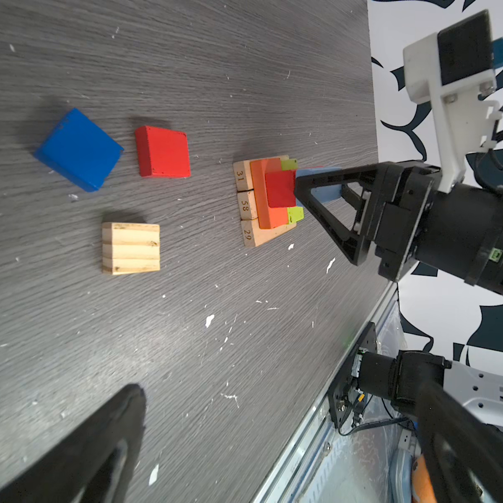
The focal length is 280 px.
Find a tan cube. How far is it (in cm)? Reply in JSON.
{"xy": [130, 248], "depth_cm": 17.2}
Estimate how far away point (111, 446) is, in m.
0.078
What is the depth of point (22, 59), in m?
0.141
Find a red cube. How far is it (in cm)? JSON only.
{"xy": [163, 151], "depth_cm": 18.8}
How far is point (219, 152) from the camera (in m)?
0.246
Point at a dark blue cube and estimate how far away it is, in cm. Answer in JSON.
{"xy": [79, 150], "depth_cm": 14.9}
